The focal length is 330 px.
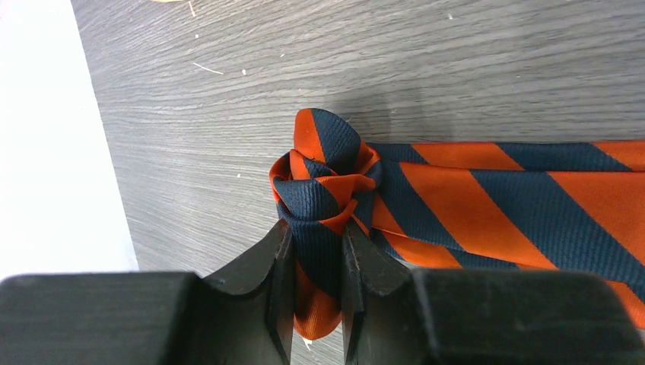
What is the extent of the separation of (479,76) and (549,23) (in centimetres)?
2.5

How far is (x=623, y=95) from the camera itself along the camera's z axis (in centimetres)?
9.8

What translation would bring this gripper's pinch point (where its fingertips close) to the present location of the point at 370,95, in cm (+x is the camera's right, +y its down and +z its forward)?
(2.5, -6.0, 0.4)

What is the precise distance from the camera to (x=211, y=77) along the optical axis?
0.230 metres

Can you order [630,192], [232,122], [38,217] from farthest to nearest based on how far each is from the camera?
[38,217] → [232,122] → [630,192]

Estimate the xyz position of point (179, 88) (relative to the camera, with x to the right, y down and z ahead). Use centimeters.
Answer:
(-11.4, -7.7, 26.2)

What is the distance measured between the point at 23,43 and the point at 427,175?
49.3 centimetres

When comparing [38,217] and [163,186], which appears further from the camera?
[38,217]

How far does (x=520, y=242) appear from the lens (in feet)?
0.373

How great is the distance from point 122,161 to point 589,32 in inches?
16.87

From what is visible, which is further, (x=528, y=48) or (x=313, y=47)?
(x=313, y=47)

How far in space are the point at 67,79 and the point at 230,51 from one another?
0.340 metres

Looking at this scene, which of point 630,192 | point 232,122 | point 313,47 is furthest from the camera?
point 232,122

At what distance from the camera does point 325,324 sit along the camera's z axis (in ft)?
0.399

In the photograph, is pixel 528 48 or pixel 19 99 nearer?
pixel 528 48

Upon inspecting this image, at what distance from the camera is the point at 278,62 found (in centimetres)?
18.6

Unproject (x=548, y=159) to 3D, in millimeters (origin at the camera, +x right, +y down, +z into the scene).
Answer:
(77, -9, 110)

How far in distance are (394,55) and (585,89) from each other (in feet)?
0.228

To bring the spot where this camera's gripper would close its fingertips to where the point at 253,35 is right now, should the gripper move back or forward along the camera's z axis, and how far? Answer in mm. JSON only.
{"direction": "forward", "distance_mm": 44}

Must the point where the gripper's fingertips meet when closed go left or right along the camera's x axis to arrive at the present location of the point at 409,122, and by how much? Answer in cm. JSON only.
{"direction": "right", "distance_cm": 4.1}

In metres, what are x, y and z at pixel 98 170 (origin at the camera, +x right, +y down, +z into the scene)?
(-0.313, -0.019, 0.455)

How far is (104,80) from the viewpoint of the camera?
1.183 ft

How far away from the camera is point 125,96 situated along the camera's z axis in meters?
0.334

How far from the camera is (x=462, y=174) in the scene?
0.403 ft

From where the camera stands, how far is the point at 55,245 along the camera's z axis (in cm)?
43.9

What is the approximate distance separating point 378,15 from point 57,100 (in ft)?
1.484

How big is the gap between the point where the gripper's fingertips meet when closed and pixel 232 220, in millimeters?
132
